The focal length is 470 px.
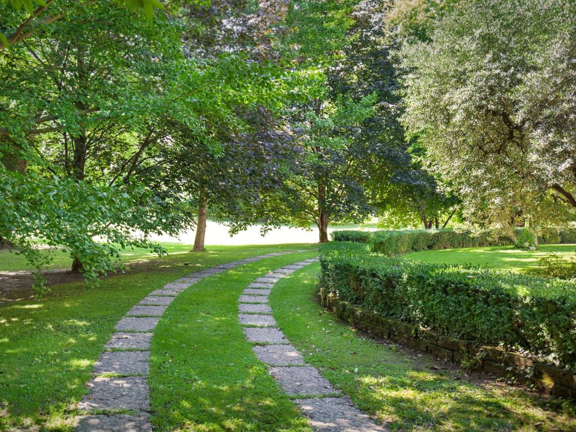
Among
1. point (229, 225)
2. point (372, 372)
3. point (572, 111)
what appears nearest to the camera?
point (372, 372)

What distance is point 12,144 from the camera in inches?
373

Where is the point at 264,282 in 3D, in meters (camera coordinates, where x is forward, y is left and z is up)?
(11.69, 0.58, -1.64)

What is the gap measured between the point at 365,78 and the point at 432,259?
9.28 m

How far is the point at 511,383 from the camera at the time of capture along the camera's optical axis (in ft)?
16.1

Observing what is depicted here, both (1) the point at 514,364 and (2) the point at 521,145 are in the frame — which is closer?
(1) the point at 514,364

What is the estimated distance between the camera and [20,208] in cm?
462

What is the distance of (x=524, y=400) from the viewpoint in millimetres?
4450

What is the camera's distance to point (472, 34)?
34.4 ft

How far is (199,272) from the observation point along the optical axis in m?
13.2

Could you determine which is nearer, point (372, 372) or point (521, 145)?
point (372, 372)

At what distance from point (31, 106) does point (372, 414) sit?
701 cm

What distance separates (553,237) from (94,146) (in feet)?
57.1

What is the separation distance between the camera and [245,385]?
486 cm

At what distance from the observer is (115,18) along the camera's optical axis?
25.3 ft

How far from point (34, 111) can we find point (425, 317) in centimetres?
741

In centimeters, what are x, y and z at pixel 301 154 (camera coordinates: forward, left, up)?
(1421, -40, 184)

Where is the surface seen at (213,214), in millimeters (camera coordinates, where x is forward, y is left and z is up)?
(19093, 3028, 40)

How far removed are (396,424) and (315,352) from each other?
2225 mm

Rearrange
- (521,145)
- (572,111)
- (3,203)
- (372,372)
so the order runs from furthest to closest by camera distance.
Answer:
(521,145), (572,111), (372,372), (3,203)

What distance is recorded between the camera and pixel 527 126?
9.42m

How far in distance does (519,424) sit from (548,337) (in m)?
1.12

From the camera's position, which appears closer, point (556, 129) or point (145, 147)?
point (556, 129)
